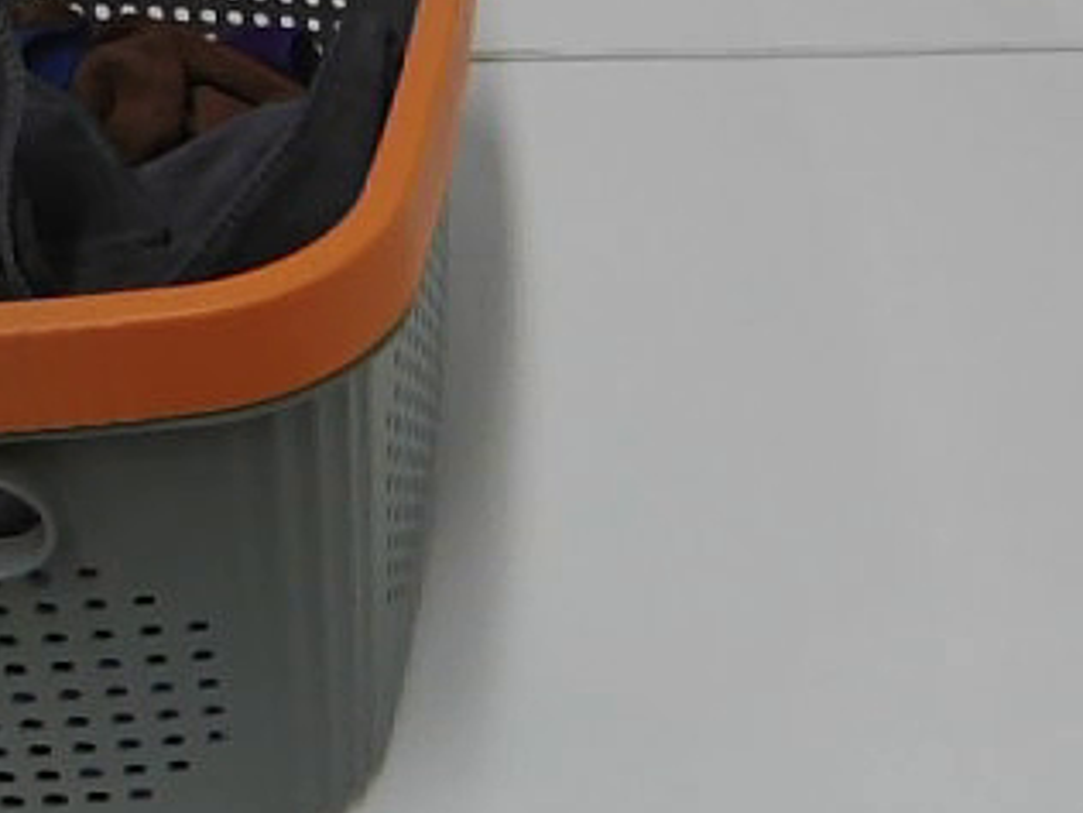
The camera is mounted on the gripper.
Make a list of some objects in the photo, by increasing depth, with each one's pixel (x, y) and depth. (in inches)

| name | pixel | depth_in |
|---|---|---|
| brown cloth | [152, 87] | 22.7 |
| blue cloth | [293, 53] | 25.1 |

